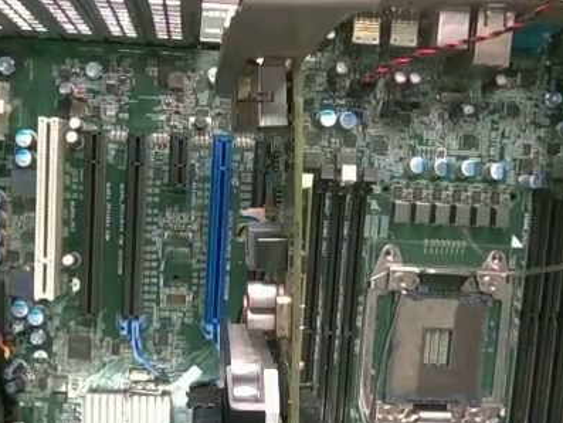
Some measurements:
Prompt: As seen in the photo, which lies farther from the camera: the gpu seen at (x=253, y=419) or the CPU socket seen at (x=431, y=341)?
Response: The CPU socket sits farther back.

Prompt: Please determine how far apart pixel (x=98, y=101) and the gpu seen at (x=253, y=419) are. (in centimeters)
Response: They're about 19.3 centimetres apart.

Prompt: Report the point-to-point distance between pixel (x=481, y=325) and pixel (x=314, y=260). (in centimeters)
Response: Around 9.5 centimetres, point to point.

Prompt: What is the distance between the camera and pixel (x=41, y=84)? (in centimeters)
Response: 25.8 centimetres.

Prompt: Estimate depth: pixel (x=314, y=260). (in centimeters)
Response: Pixel (x=314, y=260) sits about 28.0 centimetres away.

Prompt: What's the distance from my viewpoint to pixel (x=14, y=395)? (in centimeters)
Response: About 26.2 centimetres.

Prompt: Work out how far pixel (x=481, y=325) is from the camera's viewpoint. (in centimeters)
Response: Close to 29.7 centimetres.

